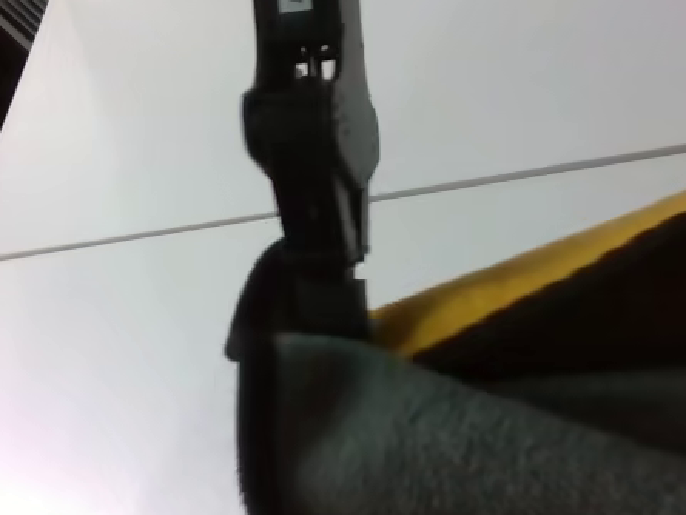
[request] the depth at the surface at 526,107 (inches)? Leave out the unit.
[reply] 25.0
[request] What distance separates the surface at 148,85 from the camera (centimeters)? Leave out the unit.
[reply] 84.2
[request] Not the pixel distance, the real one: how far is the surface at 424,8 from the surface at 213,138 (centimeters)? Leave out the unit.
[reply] 19.9
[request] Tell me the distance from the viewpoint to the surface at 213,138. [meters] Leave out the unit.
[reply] 0.772
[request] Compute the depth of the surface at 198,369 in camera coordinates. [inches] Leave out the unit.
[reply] 26.9
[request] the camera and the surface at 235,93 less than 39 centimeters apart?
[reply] No.
